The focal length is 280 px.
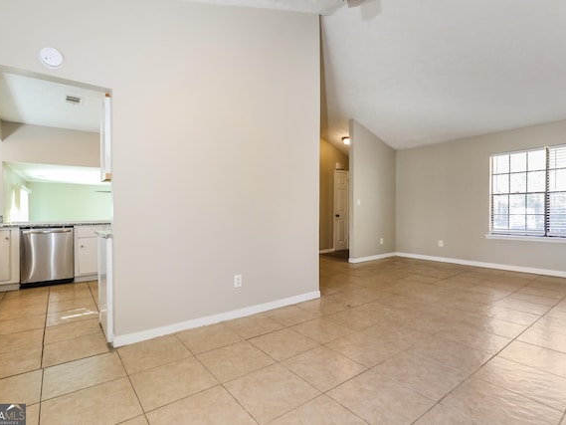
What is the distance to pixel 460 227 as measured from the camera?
5524 mm

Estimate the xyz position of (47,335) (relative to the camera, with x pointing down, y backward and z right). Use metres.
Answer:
(1.07, -2.43, -2.05)

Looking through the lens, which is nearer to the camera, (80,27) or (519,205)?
(80,27)

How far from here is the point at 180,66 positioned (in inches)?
97.4

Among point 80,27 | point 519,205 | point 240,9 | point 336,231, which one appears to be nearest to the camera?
point 80,27

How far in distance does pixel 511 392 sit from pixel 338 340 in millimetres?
1104

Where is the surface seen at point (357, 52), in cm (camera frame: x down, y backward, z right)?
(-223, -395, 104)

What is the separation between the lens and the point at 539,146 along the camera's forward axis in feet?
15.1

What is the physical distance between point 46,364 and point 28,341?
0.55m

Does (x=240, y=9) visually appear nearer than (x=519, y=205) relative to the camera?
Yes

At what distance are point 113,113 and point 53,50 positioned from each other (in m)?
0.54

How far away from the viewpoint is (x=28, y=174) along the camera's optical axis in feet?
19.0

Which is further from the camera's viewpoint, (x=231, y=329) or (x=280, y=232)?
(x=280, y=232)

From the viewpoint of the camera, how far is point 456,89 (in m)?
4.07

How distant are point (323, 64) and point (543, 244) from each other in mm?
4531

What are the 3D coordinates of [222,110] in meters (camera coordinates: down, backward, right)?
(-0.97, -2.71, -0.58)

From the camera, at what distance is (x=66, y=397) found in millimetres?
1612

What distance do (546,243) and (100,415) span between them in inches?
237

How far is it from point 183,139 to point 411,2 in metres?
2.84

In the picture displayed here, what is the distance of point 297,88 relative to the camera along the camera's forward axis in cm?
327

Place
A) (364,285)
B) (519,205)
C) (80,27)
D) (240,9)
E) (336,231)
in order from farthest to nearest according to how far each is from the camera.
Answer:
1. (336,231)
2. (519,205)
3. (364,285)
4. (240,9)
5. (80,27)

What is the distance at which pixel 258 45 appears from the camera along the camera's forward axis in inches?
116

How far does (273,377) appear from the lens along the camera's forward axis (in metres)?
1.81
